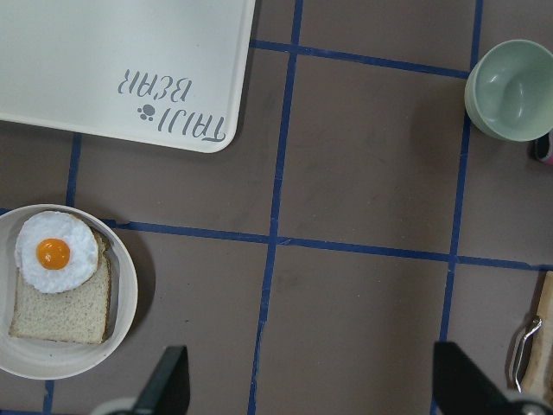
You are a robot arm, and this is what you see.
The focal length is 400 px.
The side of the gripper that the plate at (33, 359) is on is the left.
The up/down move of the end effector in its own frame that lines it up with the plate at (33, 359) is fifteen centimetres down.
The remaining forward travel before the fingers are even with the plate at (33, 359) is twenty-nine centimetres.
